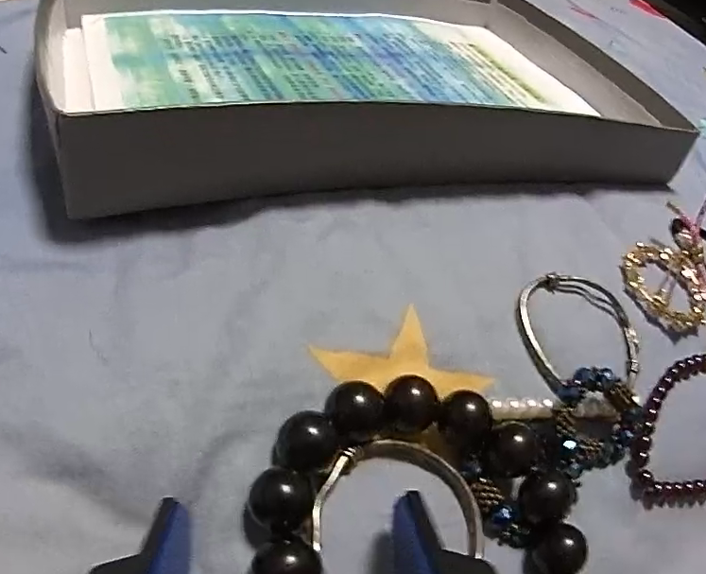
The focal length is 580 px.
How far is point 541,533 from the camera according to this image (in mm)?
132

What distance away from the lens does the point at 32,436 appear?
0.351ft

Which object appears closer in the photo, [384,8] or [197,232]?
[197,232]

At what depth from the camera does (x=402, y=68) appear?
29.6 cm

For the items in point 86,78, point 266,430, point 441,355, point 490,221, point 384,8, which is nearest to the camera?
point 266,430

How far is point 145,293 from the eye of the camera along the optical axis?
14.4 cm

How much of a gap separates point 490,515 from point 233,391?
71mm

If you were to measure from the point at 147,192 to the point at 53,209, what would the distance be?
0.110 ft

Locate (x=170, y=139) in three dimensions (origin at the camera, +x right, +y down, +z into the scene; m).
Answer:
(-0.050, -0.042, 0.154)

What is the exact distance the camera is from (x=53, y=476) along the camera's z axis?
103 millimetres

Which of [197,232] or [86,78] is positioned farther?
[86,78]

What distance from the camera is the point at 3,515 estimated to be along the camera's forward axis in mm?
94

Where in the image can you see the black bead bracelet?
[295,503]

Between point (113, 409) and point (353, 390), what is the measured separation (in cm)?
5.5

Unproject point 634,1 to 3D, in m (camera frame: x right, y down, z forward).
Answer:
(0.495, -0.511, 0.847)

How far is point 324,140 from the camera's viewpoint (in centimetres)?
17.5

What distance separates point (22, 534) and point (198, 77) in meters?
0.207

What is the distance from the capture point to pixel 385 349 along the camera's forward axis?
6.04 inches
